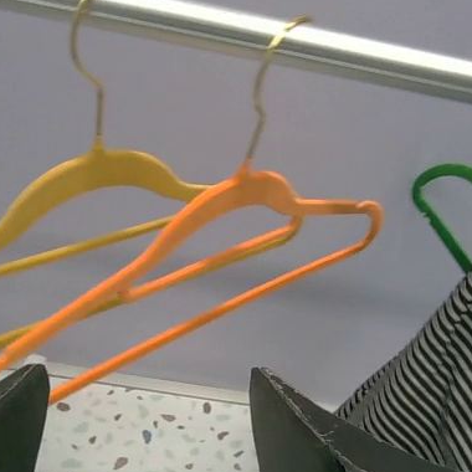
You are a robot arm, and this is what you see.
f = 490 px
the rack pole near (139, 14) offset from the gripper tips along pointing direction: 14.8 cm
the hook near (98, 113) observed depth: 46.3 cm
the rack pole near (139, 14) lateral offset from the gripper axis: 0.6 cm to the left
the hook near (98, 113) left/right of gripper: Left
